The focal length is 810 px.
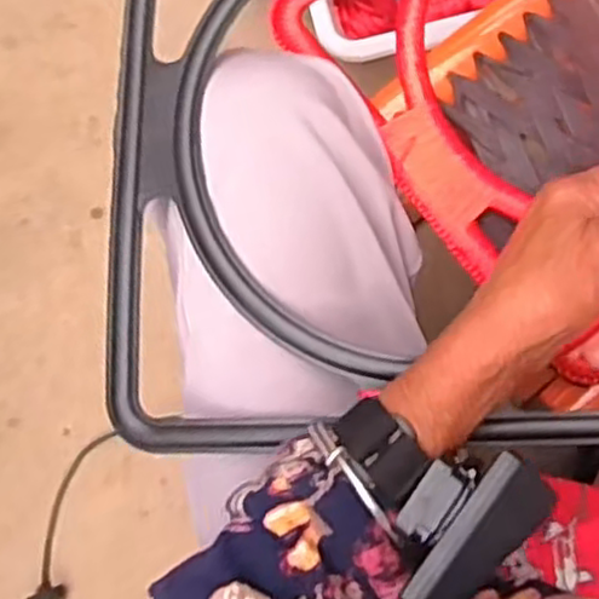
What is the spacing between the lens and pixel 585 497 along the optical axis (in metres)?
0.454

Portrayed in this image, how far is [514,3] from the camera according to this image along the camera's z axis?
20.20 inches

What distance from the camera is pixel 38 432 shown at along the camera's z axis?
2.942ft

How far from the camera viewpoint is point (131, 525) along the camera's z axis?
0.848 metres

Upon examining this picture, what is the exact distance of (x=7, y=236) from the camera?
0.897 meters

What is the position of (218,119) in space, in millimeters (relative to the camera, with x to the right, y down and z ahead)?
(-41, -95, 426)

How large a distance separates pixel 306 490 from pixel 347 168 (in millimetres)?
182

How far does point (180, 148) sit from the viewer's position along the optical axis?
43.3cm

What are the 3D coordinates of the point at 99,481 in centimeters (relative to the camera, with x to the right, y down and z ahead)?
(-18.0, 16.5, 85.0)

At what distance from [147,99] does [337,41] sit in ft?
1.250

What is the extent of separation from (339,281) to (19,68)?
0.625 m

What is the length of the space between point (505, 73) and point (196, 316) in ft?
0.825

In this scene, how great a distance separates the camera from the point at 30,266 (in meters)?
0.897

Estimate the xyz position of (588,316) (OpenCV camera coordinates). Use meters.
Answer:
(0.126, 0.008, 0.338)

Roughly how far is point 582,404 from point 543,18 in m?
0.257

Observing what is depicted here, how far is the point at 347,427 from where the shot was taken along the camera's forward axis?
354 mm

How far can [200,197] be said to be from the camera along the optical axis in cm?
43.1

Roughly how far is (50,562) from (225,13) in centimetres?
61.0
